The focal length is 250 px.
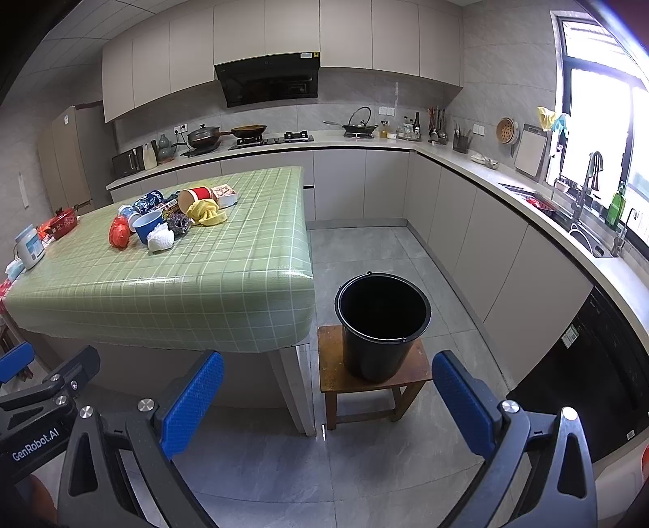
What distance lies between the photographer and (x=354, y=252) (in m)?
2.01

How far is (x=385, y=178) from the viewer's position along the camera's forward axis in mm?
2030

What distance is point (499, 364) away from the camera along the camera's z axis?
3.610 feet

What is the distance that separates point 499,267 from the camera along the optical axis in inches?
42.78

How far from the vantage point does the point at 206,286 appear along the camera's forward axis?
1.197ft

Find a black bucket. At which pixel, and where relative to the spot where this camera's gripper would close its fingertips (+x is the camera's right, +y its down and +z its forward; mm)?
(382,325), offset (178, 110, 647)

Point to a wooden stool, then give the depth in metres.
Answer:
[333,366], 0.747 metres

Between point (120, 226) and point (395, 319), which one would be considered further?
point (395, 319)

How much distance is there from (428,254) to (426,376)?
1.49 metres

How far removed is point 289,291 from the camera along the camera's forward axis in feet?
1.22

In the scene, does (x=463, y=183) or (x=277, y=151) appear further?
(x=277, y=151)

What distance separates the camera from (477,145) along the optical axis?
169.8cm

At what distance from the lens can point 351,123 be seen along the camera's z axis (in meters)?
2.07

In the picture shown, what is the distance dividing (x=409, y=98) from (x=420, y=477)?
300.2 cm

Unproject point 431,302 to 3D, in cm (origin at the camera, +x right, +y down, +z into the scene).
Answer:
(70.1, 15.1, 155.8)

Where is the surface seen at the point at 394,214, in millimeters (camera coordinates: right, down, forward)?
(644, -623, 2273)

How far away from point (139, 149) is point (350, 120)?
6.940 feet

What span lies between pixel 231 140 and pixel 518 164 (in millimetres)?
2561

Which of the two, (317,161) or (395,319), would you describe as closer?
(395,319)
